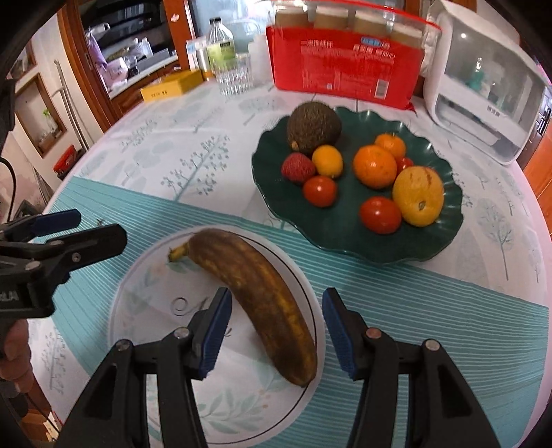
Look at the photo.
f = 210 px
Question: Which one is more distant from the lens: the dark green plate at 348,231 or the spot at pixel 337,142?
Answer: the spot at pixel 337,142

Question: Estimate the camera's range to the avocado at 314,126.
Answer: approximately 19.3 cm

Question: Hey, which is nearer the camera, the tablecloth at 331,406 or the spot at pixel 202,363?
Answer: the spot at pixel 202,363

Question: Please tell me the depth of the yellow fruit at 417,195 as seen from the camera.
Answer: approximately 14.6 cm

